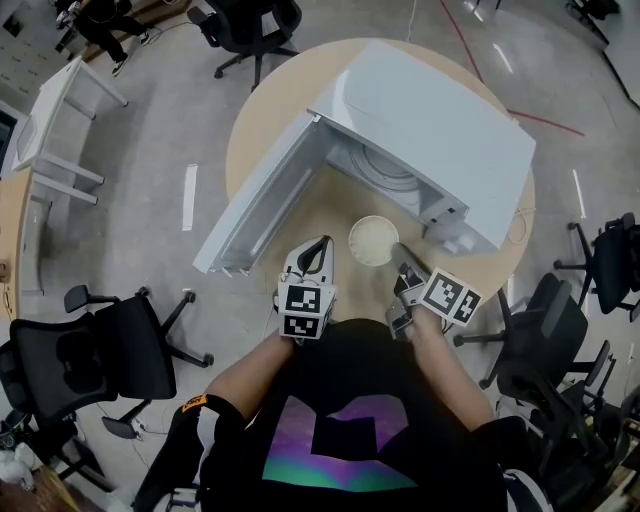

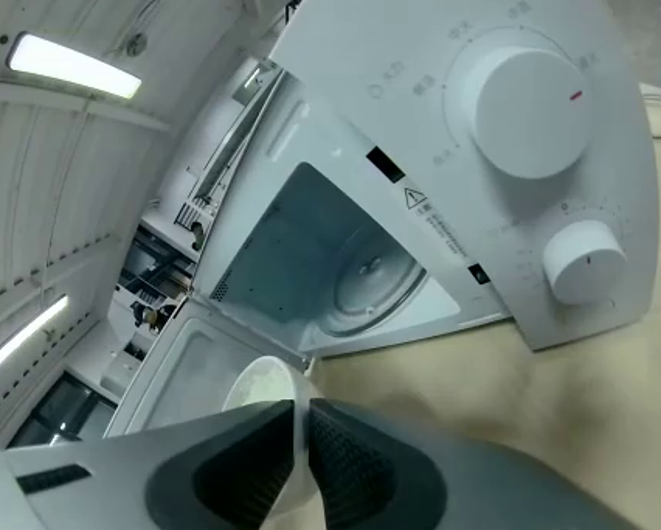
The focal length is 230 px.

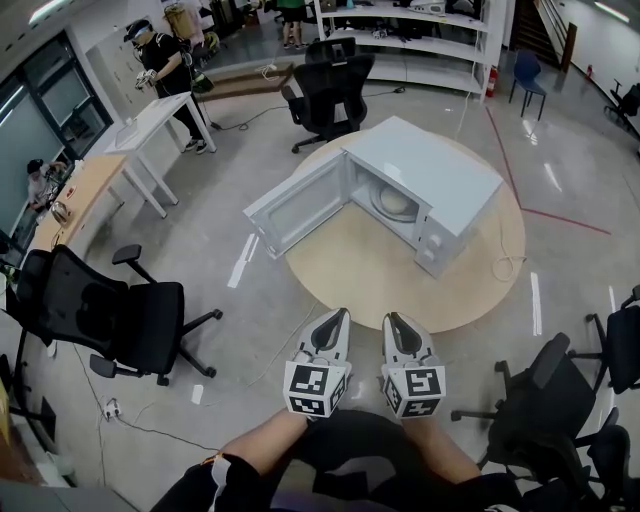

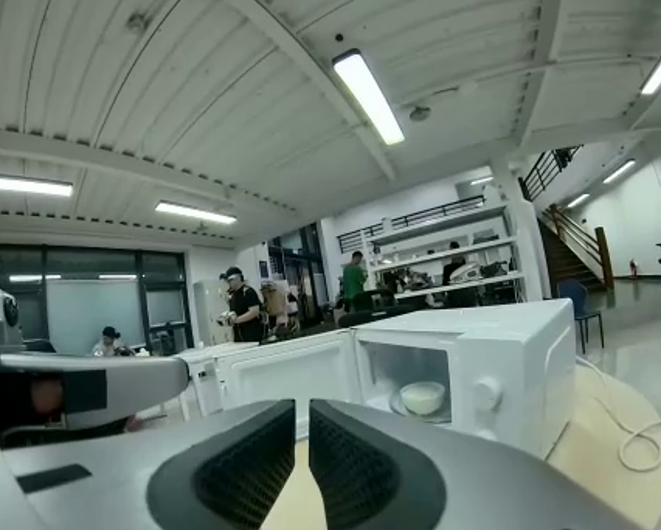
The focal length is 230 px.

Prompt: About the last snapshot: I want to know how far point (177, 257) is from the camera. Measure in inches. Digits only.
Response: 165.0

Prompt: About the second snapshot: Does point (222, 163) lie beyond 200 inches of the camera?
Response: Nope

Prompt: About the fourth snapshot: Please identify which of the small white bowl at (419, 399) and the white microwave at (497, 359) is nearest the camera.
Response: white microwave

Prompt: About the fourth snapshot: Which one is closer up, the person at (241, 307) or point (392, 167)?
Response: person at (241, 307)

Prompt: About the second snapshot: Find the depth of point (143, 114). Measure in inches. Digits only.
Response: 73.1

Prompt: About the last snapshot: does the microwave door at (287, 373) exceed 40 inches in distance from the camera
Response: Nope

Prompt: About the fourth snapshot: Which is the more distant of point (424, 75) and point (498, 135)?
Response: point (498, 135)

